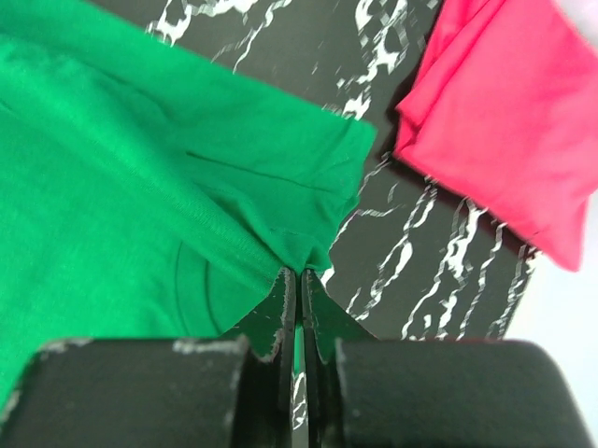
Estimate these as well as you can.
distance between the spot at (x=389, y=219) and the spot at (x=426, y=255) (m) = 0.051
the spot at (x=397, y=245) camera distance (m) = 0.304
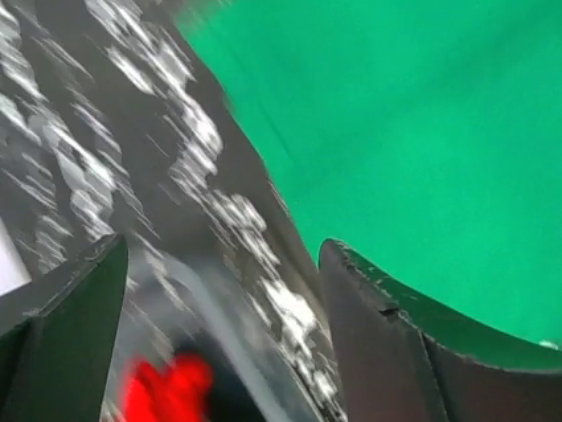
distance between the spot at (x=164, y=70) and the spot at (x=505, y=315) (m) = 0.286
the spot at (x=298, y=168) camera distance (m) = 0.360
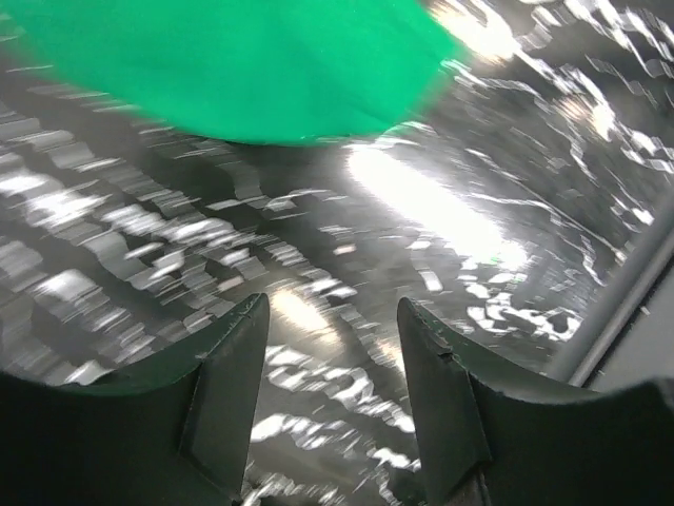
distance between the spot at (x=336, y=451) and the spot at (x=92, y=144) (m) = 0.300
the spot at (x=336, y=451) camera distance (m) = 0.337
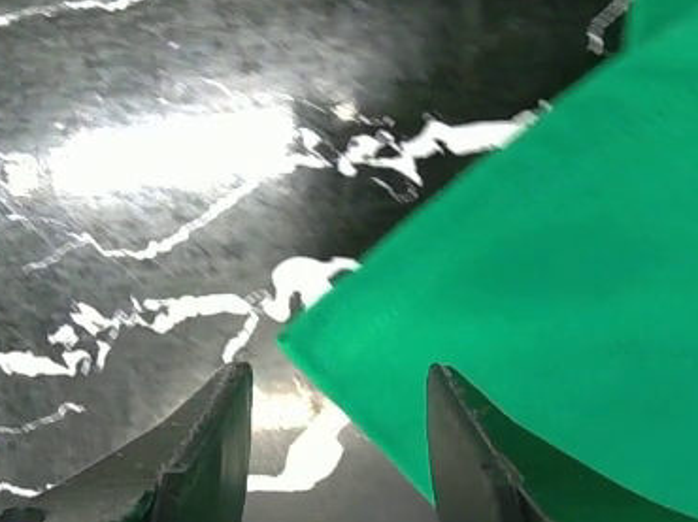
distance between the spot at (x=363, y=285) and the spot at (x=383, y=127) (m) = 0.038
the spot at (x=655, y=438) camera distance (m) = 0.182
